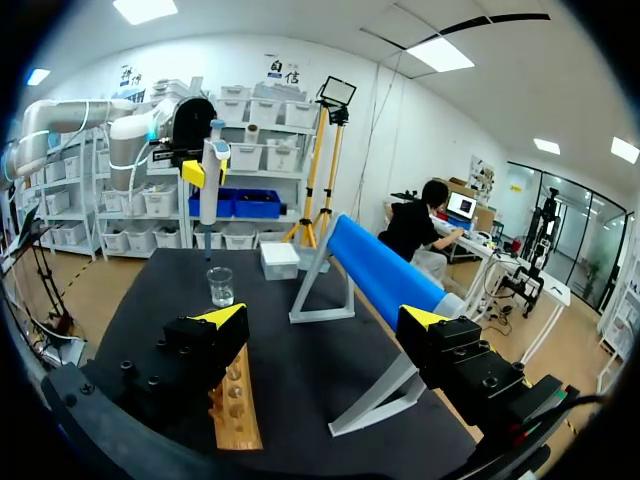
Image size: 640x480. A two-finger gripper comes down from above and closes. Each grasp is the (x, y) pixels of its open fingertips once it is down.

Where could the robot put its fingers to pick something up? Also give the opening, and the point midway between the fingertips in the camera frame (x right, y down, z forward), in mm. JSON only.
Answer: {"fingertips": [[204, 285], [237, 282]], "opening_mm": 85, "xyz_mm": [-253, 123, 464]}

